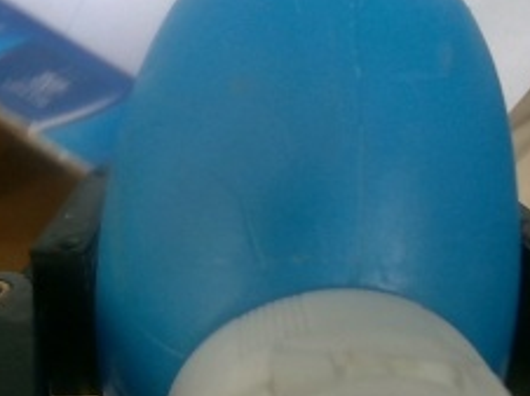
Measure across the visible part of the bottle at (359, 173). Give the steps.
Real size ≈ 6.1 cm
Edge pixels: (107, 197), (513, 160)
Apparent size = sqrt((513 - 107)^2 + (197 - 160)^2) = 408 px
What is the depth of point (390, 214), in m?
0.066
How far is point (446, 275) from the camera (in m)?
0.066
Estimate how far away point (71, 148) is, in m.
0.234
